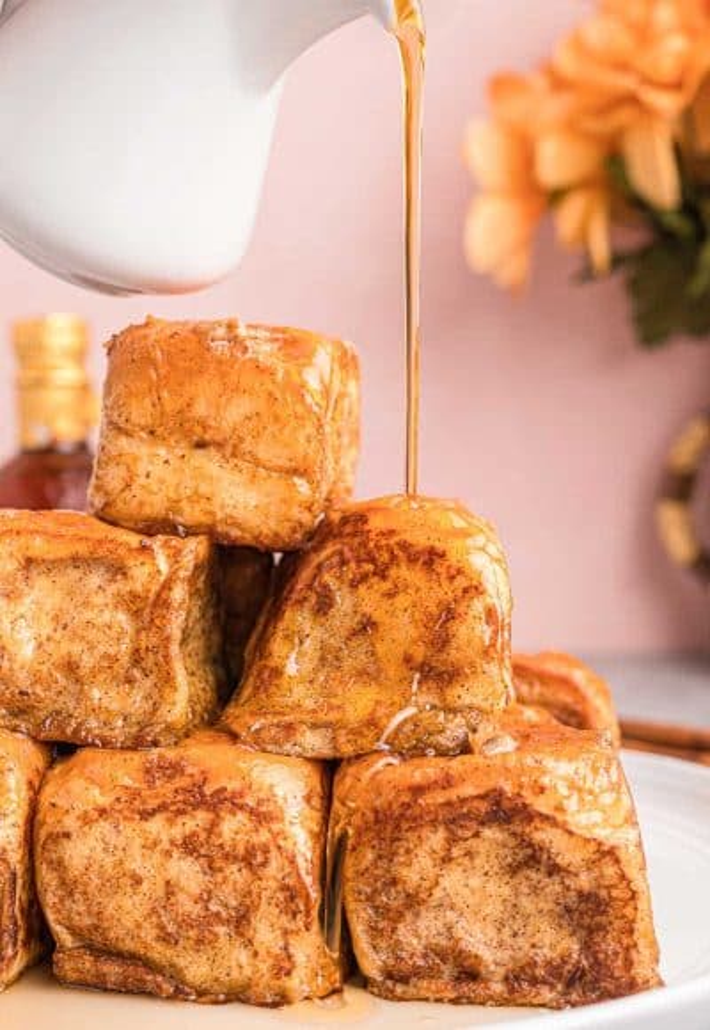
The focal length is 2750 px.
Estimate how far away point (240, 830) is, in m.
0.651
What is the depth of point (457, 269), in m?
1.030
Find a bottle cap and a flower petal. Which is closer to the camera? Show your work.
Bottle cap: at (54, 380), depth ≈ 86.3 cm
Flower petal: at (501, 237), depth ≈ 99.8 cm
Comparison: 86.3 < 99.8
Answer: bottle cap
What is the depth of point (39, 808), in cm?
65.8
